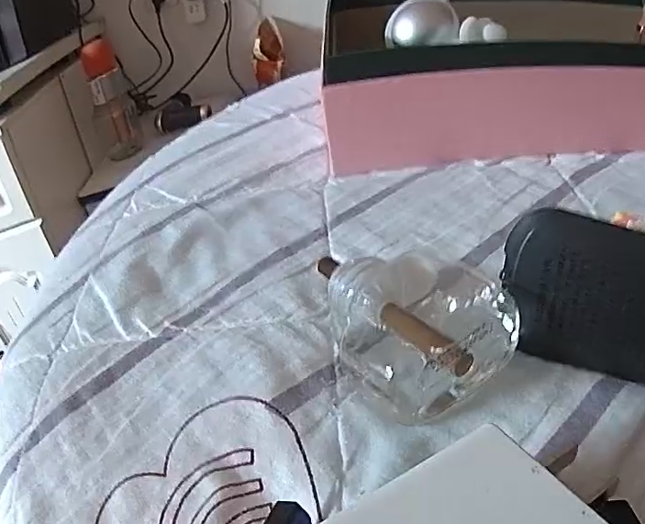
Q: Tell me which of the point at (32, 382) and the striped bedspread seen at (166, 274) sits nearer to the lens.
A: Looks like the point at (32, 382).
Q: Say which is nearer to the lens: the point at (233, 343) or the pink box seen at (571, 115).
A: It looks like the point at (233, 343) is nearer.
Q: What's the z-distance of the point at (620, 127) from the camera?
A: It's about 253mm away.
Q: What depth does the camera see the point at (128, 142) at?
A: Roughly 1162mm from the viewpoint.
Q: Let me know whether the point at (520, 147) is farther from the camera than 620mm. Answer yes or no.
A: No.
Q: How far is the pink box seen at (571, 115) away from the striped bedspread seen at (166, 274)?
A: Approximately 199mm.
Q: What's the camera's distance to the point at (522, 377)?
A: Looks like 149mm.
